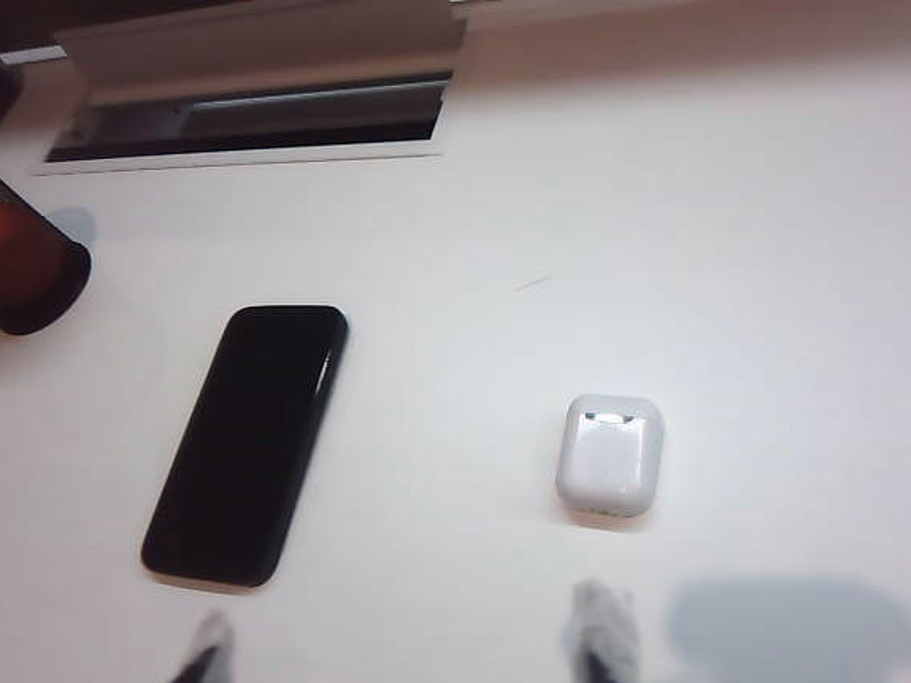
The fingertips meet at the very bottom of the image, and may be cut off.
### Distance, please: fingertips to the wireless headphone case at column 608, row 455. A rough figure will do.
about 24 centimeters

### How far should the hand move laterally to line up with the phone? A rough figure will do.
left: 12 centimeters

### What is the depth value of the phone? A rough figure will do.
about 40 centimeters

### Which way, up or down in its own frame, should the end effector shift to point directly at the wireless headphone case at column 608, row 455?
down

